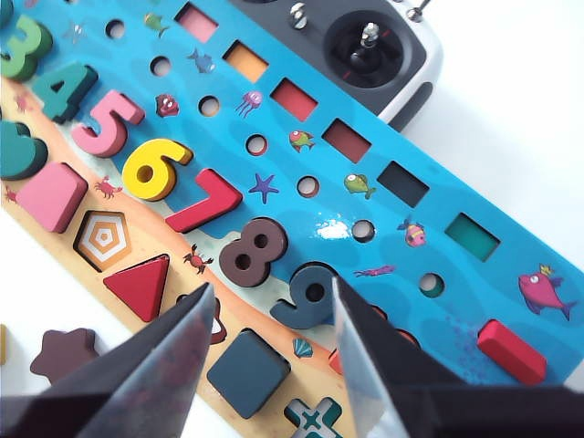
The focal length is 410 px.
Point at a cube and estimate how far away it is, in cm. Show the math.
Location: (248, 372)
Edge pixels: (225, 399), (271, 346)
Size in the image = √((271 - 225)² + (399 - 346)²) = 70 px
Actual size ≈ 3.5 cm
Depth = focal length · actual size / size in the image = 410 · 3.5 / 70 = 20.5 cm
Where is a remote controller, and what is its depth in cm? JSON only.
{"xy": [365, 50], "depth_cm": 25.7}
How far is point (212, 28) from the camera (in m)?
0.24
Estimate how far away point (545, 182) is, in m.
0.30
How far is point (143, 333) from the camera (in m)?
0.10
